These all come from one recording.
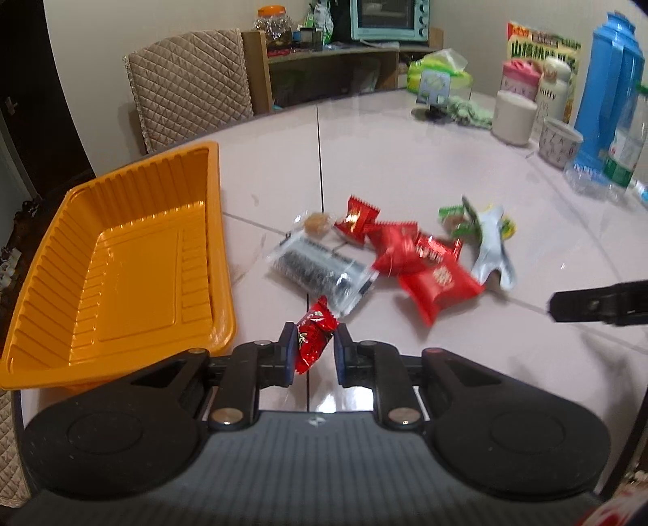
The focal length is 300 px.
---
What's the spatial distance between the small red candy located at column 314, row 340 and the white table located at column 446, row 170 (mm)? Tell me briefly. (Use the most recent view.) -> Close to 341 millimeters.
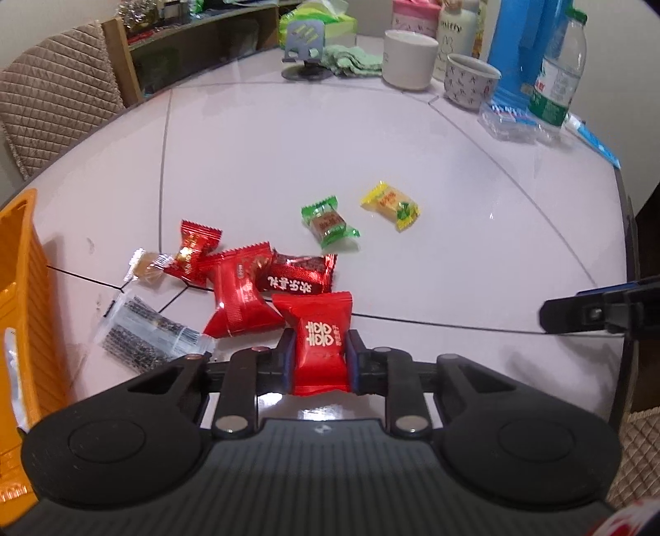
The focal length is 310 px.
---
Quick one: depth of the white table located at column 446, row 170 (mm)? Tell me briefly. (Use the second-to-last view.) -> 386 millimeters or so.
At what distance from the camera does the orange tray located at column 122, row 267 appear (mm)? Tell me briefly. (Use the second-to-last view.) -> About 283 millimeters from the camera.
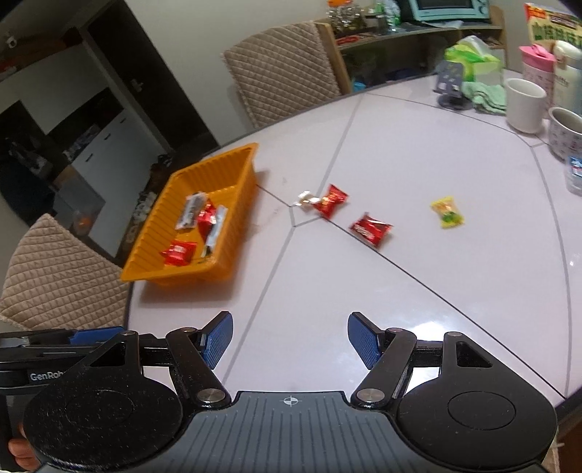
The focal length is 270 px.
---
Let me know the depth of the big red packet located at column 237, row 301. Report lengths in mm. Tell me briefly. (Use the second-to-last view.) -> Somewhere near 172 millimeters.
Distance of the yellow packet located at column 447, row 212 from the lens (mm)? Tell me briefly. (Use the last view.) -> Somewhere near 298 millimeters.
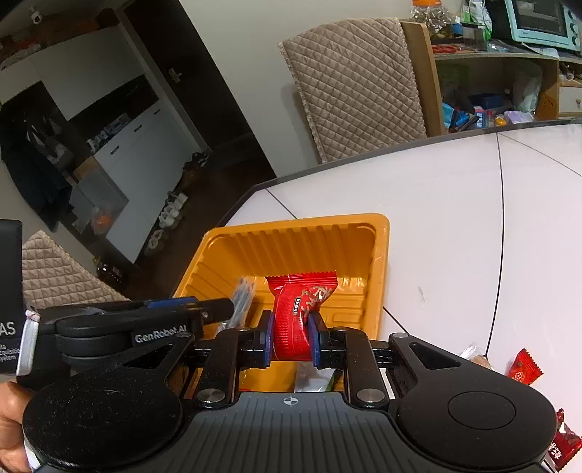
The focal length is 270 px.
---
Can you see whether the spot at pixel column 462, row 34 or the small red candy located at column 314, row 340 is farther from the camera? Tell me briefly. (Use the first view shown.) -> That would be the spot at pixel column 462, row 34.
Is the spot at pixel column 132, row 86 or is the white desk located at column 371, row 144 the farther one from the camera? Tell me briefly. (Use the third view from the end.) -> Looks like the spot at pixel column 132, row 86.
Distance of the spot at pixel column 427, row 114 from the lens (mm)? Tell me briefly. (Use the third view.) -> It's about 453 millimeters away.
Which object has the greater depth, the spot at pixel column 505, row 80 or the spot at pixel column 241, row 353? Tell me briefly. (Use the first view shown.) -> The spot at pixel column 505, row 80, I'd say.
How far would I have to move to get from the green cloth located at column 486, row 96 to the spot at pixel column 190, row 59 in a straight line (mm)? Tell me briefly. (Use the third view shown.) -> 1353 millimeters or so.
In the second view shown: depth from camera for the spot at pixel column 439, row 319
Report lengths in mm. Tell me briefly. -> 201 millimeters.
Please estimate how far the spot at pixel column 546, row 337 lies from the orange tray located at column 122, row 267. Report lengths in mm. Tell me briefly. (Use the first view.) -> It's about 429 millimeters.
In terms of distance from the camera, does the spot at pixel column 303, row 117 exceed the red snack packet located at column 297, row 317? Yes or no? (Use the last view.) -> Yes.
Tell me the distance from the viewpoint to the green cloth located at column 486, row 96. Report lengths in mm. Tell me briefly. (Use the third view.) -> It's 372 millimeters away.
